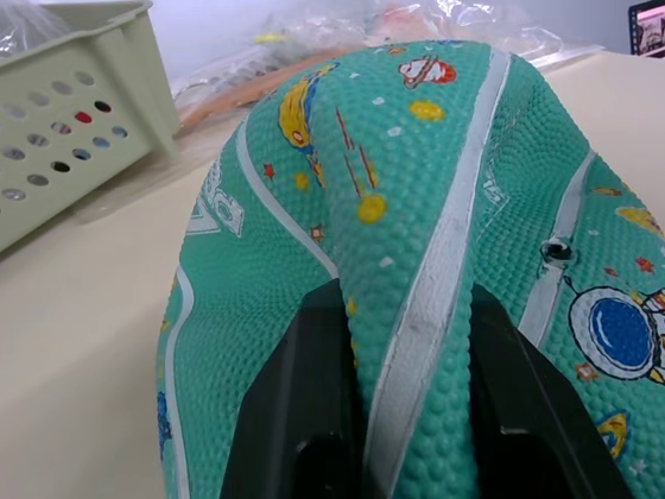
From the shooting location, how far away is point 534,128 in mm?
125

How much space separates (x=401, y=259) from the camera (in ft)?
0.227

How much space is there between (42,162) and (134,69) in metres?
0.099

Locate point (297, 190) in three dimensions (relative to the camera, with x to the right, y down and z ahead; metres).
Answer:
(-0.009, -0.014, 0.115)

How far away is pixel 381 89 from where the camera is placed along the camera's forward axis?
93mm

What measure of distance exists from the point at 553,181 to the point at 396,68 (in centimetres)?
5.4

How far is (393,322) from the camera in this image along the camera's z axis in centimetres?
6.5

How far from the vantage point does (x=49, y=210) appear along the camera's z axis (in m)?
0.336

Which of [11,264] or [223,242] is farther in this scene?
[11,264]

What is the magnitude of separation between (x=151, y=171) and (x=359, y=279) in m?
0.376

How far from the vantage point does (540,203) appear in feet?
0.382

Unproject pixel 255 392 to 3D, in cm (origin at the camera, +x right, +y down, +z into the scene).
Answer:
(-1.0, 1.9, 6.3)

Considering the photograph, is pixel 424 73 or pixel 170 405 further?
pixel 170 405

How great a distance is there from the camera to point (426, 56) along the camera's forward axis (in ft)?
0.343

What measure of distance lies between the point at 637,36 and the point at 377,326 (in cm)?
103.2

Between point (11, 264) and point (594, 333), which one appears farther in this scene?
point (11, 264)

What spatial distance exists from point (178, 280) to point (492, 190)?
101 mm

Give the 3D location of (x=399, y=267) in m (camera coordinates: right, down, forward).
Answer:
(0.010, 0.003, 0.069)

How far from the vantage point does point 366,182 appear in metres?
0.078

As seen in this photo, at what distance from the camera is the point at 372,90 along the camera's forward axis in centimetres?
9.3

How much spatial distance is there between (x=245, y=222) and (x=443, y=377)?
0.085 m

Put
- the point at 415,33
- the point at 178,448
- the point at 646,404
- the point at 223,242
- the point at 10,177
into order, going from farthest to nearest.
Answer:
the point at 415,33 > the point at 10,177 > the point at 223,242 > the point at 178,448 > the point at 646,404

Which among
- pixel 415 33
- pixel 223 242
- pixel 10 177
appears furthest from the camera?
pixel 415 33
